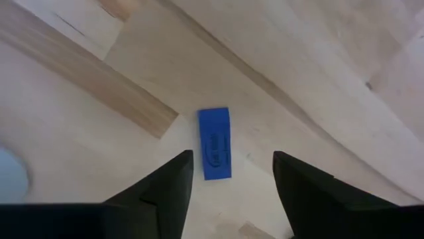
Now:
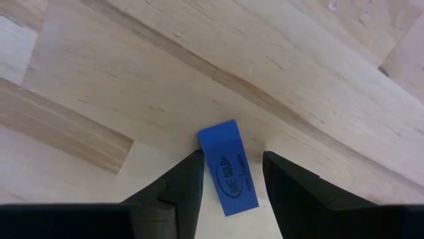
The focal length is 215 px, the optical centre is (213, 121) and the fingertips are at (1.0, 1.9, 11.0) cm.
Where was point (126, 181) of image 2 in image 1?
[165, 146]
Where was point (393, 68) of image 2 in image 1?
[377, 84]
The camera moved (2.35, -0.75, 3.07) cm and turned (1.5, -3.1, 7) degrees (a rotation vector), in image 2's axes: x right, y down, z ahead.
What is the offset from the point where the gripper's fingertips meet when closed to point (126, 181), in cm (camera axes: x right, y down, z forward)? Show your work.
Match in image 1: (165, 146)
Lens distortion: small
Corrected for the turn = (165, 146) rotated by (-1.5, 3.1, -7) degrees = (181, 156)
Disparity in x = 181 - 126 = 55 px
Pixels from centre = 181 - 213 = -32 px
Depth = (focal length · move right - pixels from centre · move ahead) / disparity = (215 · 2.35 - (-32) · 3.07) / 55 = (505.25 - (-98.24)) / 55 = 603.49 / 55 = 11.0 cm
Right of the camera = (x - centre x) · depth / focal length = (126 - 213) · 11.0 / 215 = -4.5 cm
Down from the camera = (y - centre y) · depth / focal length = (181 - 121) · 11.0 / 215 = 3.1 cm
From the fingertips = (right, down, depth) - fingertips = (-4.5, 3.1, 11.0) - (1.0, 1.9, 11.0) = (-5.5, 1.2, 0.0) cm
Would closing now pinch that exact spot? no
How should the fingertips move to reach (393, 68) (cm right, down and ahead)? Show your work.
Match in image 1: (377, 84)
Lens distortion: small
Corrected for the turn = (377, 84) rotated by (-1.5, 3.1, -7) degrees = (389, 67)
Disparity in x = 389 - 393 = -4 px, too small to triangulate
Depth by eye ≈ 10.1 cm
Right of the camera = (x - centre x) · depth / focal length = (393 - 213) · 10.1 / 215 = 8.5 cm
Down from the camera = (y - centre y) · depth / focal length = (68 - 121) · 10.1 / 215 = -2.5 cm
From the fingertips = (right, down, depth) - fingertips = (8.5, -2.5, 10.1) - (1.0, 1.9, 11.0) = (7.5, -4.4, -0.9) cm
Would closing now pinch that exact spot? no
